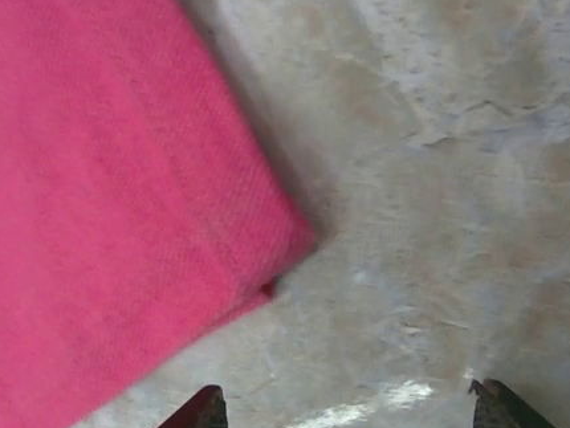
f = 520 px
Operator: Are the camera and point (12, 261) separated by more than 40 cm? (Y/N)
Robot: N
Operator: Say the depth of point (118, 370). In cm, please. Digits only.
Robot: 14.3
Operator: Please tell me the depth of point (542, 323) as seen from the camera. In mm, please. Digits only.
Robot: 85
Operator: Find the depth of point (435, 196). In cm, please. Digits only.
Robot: 9.0
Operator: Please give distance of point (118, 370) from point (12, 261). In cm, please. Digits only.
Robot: 4.6
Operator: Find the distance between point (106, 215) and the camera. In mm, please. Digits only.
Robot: 134
